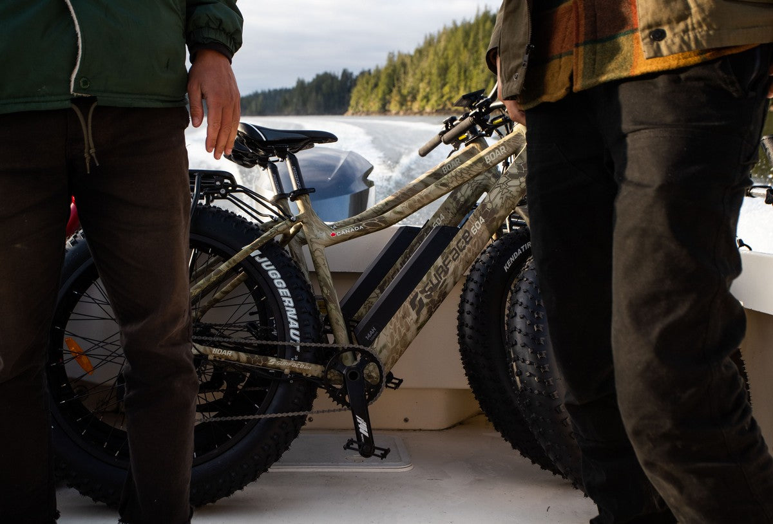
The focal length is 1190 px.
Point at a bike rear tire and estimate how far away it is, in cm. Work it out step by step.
Location: (217, 382)
Edges: (55, 438), (312, 297)
Apparent size = √((312 − 55)² + (438 − 297)²) = 293 px
Actual size ≈ 69.6 cm
Depth = focal length × actual size ÷ apparent size = 1190 × 69.6 ÷ 293 = 282.7 cm
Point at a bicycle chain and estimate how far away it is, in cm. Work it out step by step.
Location: (295, 344)
Edges: (198, 353), (383, 373)
Apparent size = √((383 − 198)² + (373 − 353)²) = 186 px
Actual size ≈ 44.1 cm
Depth = focal length × actual size ÷ apparent size = 1190 × 44.1 ÷ 186 = 282.1 cm
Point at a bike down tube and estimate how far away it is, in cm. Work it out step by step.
Location: (452, 262)
Edges: (380, 358), (524, 140)
Apparent size = √((524 − 380)² + (358 − 140)²) = 261 px
Actual size ≈ 63.5 cm
Depth = focal length × actual size ÷ apparent size = 1190 × 63.5 ÷ 261 = 289.5 cm
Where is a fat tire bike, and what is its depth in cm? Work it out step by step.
Location: (298, 324)
Edges: (55, 421), (522, 208)
Apparent size = √((522 − 55)² + (421 − 208)²) = 513 px
Actual size ≈ 124.9 cm
Depth = focal length × actual size ÷ apparent size = 1190 × 124.9 ÷ 513 = 289.7 cm
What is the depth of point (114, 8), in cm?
207.6
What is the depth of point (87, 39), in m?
2.047
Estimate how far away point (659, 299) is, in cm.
185.8
